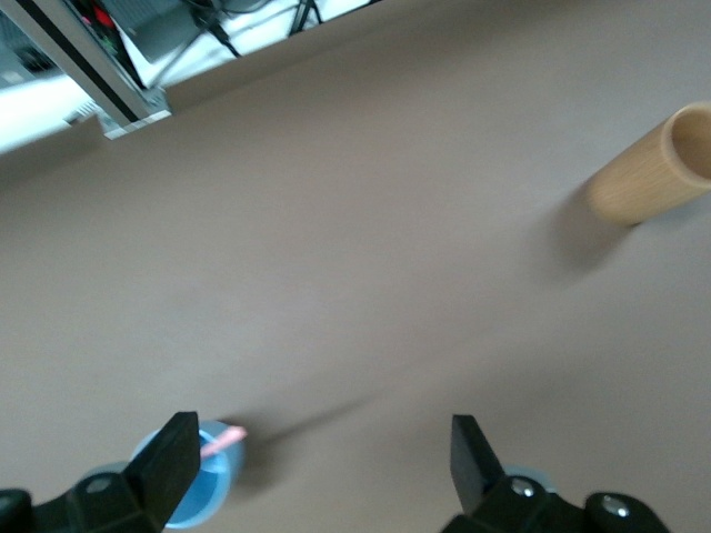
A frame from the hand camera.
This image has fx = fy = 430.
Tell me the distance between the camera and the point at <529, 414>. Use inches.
18.4 inches.
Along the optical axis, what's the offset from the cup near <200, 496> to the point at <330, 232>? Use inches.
4.7 inches.
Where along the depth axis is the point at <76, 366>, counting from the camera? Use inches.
18.4 inches.
